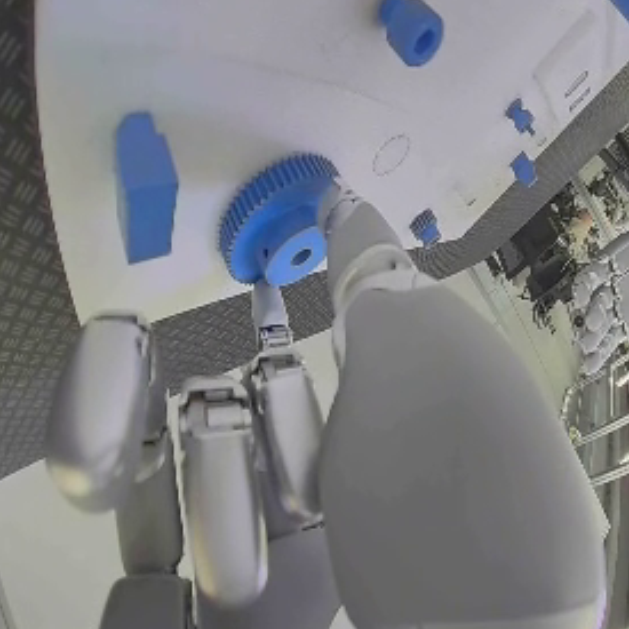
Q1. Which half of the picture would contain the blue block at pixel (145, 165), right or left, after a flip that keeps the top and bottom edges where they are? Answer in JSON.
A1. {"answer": "right"}

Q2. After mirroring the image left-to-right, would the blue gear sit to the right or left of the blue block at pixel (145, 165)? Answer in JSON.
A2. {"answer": "left"}

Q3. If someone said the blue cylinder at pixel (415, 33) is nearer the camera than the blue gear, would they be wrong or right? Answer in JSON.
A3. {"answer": "right"}

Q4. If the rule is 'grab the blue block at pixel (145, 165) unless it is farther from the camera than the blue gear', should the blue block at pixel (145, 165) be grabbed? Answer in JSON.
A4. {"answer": "yes"}

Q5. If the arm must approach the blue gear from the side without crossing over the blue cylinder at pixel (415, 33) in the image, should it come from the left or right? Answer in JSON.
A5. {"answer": "left"}

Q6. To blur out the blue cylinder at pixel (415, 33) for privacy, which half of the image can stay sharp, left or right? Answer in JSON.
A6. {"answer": "left"}

